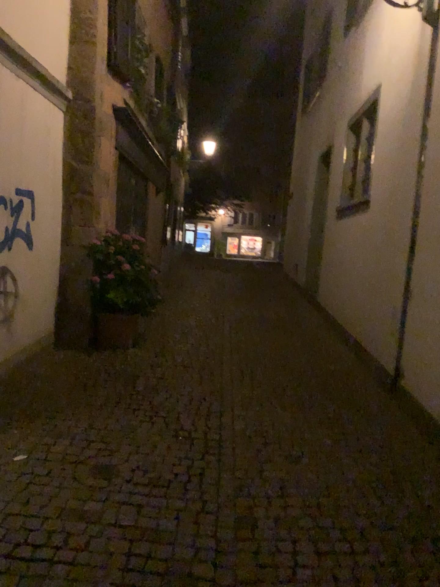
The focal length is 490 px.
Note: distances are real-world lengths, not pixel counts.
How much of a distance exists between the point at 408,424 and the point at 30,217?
145 inches

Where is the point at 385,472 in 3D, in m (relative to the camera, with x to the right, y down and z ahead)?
(1.07, 1.19, 3.13)

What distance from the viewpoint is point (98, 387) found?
426 cm

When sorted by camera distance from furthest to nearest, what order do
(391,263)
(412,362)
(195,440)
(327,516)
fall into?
(391,263) → (412,362) → (195,440) → (327,516)

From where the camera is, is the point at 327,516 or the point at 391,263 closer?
the point at 327,516

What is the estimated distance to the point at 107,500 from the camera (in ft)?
8.75

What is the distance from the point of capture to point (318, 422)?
3.90 metres

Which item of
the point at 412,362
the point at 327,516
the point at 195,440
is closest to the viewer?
the point at 327,516

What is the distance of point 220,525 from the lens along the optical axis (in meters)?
2.55

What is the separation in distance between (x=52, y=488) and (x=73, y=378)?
1.74 metres

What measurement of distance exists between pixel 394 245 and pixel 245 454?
254 cm

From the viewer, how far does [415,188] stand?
14.0 feet

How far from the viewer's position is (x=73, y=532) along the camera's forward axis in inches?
93.6

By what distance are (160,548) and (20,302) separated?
2787 millimetres

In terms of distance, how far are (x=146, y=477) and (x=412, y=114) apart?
12.7ft

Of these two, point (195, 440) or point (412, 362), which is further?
point (412, 362)

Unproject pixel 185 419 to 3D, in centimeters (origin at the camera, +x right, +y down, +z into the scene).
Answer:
(-26, 104, 383)

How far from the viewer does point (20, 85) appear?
3.93m

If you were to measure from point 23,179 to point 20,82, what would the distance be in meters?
0.77

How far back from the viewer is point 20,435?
129 inches

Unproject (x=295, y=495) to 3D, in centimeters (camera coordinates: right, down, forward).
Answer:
(45, 122, 285)

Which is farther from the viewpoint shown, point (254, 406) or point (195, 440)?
point (254, 406)

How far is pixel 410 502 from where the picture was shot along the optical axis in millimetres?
2816
